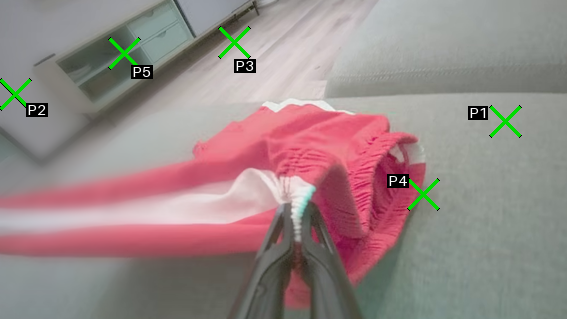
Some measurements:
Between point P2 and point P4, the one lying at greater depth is point P2.
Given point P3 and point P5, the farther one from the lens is point P3.
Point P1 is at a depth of 0.24 metres.
